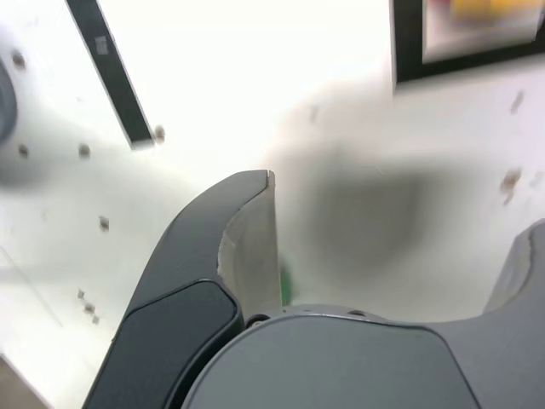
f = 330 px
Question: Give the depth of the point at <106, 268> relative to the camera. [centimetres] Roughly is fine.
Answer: 31cm

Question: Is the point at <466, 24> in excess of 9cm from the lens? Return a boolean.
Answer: true

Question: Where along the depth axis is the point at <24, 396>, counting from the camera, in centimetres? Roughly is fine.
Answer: 45cm

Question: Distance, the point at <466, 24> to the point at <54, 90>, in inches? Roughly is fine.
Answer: 11in

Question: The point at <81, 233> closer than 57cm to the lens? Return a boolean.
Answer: true

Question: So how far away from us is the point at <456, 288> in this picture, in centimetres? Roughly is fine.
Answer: 28cm

